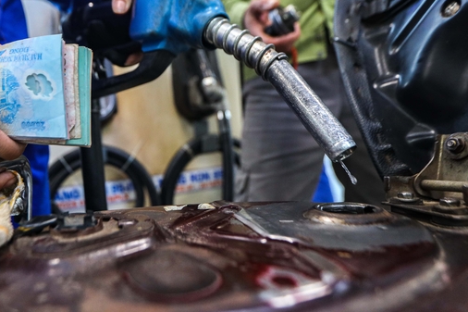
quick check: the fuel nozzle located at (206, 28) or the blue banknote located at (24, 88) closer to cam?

The blue banknote

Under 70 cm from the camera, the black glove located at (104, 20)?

Yes

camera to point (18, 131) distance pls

31.4 cm

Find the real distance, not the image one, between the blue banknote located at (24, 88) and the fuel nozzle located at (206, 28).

17.7 cm

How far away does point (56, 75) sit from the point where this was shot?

30.7 cm

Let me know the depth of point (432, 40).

37.2 cm

